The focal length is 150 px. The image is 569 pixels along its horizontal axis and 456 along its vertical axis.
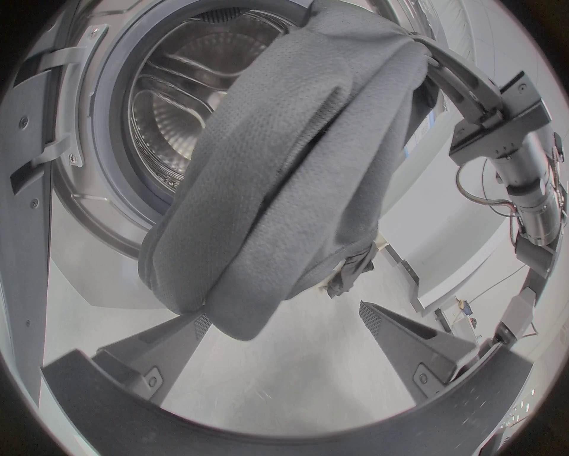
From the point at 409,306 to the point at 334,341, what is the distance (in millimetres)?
1340

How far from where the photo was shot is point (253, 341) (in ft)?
1.365

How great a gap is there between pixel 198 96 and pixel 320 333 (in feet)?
2.880

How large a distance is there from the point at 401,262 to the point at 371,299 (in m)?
1.688

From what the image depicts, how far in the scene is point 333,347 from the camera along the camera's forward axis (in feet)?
1.744

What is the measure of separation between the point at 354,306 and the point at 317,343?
0.389 meters

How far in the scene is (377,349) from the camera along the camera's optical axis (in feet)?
2.050

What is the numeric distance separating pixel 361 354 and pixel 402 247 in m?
2.039

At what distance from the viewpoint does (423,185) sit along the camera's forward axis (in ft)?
5.493

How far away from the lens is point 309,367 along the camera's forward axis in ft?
1.392

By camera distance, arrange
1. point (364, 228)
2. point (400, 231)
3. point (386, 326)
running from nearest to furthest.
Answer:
1. point (386, 326)
2. point (364, 228)
3. point (400, 231)

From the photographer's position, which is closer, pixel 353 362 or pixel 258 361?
pixel 258 361

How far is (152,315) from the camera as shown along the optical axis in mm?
303

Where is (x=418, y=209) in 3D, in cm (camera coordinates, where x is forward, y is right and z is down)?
(176.1, 193.7, -25.8)

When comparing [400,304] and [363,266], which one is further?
[400,304]

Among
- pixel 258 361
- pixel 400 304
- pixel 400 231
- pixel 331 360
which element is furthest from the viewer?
pixel 400 231

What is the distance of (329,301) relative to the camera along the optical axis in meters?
0.723

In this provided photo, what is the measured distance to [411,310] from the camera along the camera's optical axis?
46.93 inches

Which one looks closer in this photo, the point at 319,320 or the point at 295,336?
the point at 295,336

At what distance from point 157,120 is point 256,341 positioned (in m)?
0.691

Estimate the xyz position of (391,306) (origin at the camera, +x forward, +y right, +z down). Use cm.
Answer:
(102.1, 88.4, 64.6)

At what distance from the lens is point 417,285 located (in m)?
1.760

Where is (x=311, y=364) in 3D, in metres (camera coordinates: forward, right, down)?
(0.436, 0.099, 0.492)
